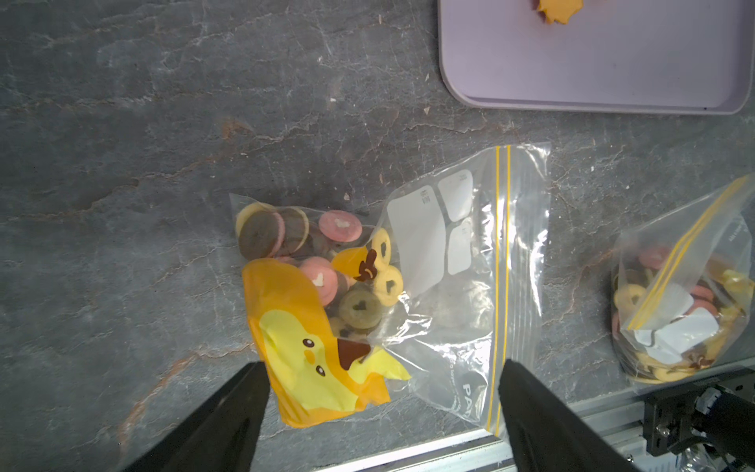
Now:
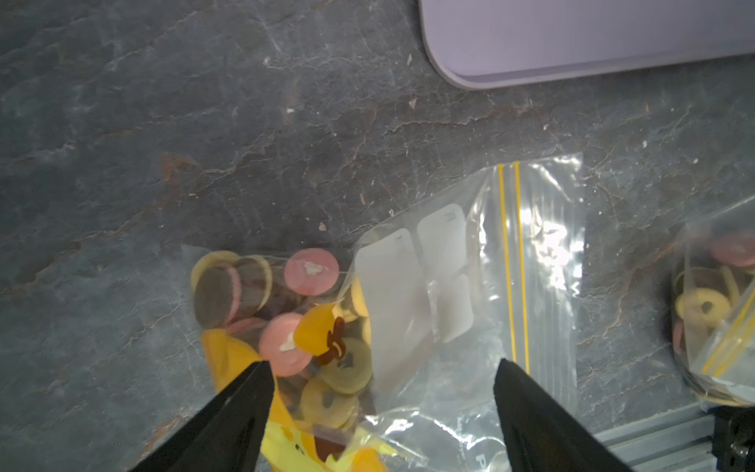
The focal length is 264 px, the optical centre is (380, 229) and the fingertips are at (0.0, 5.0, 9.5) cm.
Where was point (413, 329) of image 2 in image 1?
[429, 261]
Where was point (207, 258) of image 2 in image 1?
[254, 205]
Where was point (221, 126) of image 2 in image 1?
[276, 103]
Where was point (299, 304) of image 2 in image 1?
[326, 252]
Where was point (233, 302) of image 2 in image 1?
[278, 238]
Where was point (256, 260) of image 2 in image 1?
[296, 210]
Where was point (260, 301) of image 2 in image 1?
[299, 242]
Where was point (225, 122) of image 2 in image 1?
[280, 100]
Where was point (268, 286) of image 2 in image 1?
[306, 230]
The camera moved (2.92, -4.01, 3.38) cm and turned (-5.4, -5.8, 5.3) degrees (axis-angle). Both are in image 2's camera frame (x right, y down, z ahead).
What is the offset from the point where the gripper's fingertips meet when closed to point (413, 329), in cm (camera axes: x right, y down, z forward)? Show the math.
Match in image 1: (429, 261)
Lens distortion: small
Corrected for the turn = (429, 261) rotated by (5.4, 5.8, -5.3) degrees = (459, 230)
Shift in y = 230 - 329 = -99 px
Pixels from centre = 230 - 229 = 1 px
Depth = (focal length × move down - pixels from centre × move ahead) / shift = (264 × (-4.01) - 1 × 3.38) / (-99) = (-1058.64 - 3.38) / (-99) = -1062.02 / (-99) = 10.7 cm
Right of the camera ≈ 1.3 cm
Down from the camera ≈ 3.8 cm
From the fingertips = (right, down, depth) - fingertips = (1.3, 3.8, 10.7) - (0.0, 5.0, 9.5) = (1.3, -1.2, 1.2) cm
Would closing now pinch that exact spot? no
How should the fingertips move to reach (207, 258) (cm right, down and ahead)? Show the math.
Match in image 1: (254, 205)
Lens distortion: small
Corrected for the turn = (254, 205) rotated by (5.4, 5.8, -5.3) degrees = (282, 191)
Shift in x = 282 - 207 = 75 px
Pixels from centre = 282 - 380 = -98 px
Depth = (focal length × move right - pixels from centre × move ahead) / shift = (264 × 2.92 - (-98) × 3.38) / 75 = (770.88 - (-331.24)) / 75 = 1102.12 / 75 = 14.7 cm
Right of the camera = (x - centre x) × depth / focal length = (207 - 380) × 14.7 / 264 = -9.6 cm
Down from the camera = (y - centre y) × depth / focal length = (258 - 229) × 14.7 / 264 = 1.6 cm
From the fingertips = (right, down, depth) - fingertips = (-9.6, 1.6, 14.7) - (0.0, 5.0, 9.5) = (-9.6, -3.4, 5.2) cm
Would closing now pinch that exact spot? no
